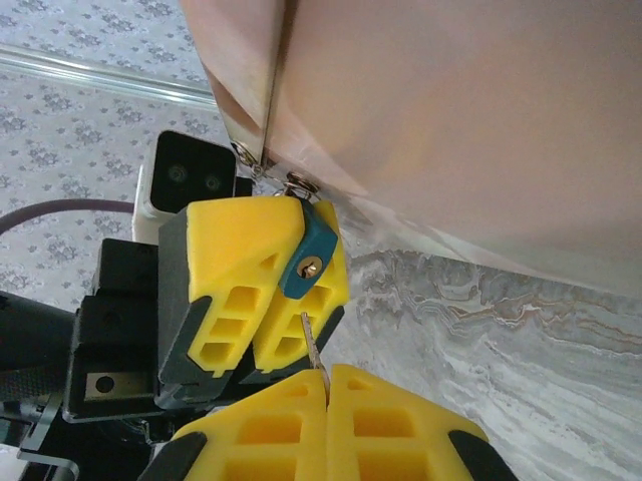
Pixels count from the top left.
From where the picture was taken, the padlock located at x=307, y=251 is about 12 cm away.
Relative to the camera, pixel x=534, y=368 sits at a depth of 19 cm.
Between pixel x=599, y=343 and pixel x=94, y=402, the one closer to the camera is pixel x=94, y=402.
